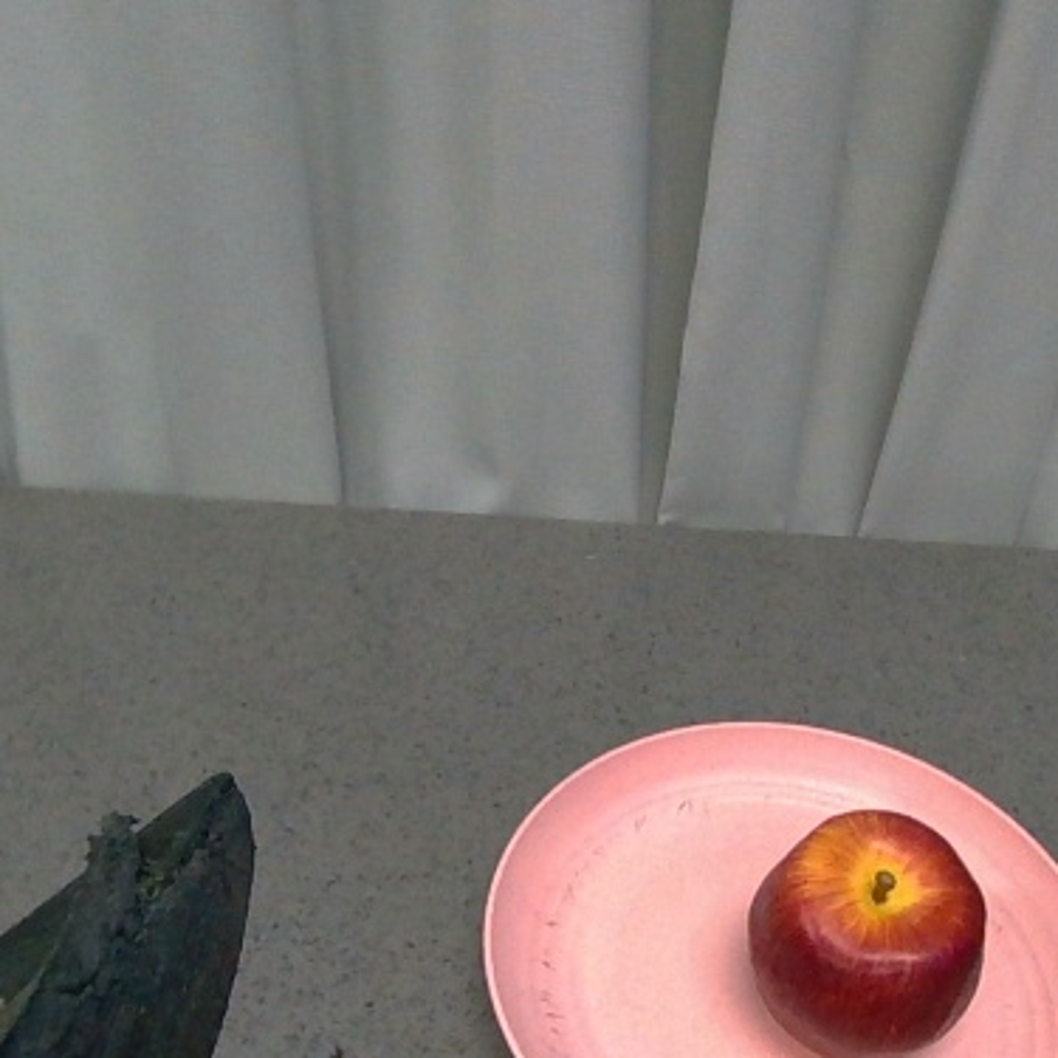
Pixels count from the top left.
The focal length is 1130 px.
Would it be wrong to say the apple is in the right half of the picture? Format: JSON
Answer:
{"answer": "no"}
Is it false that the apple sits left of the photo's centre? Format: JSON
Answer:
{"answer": "yes"}
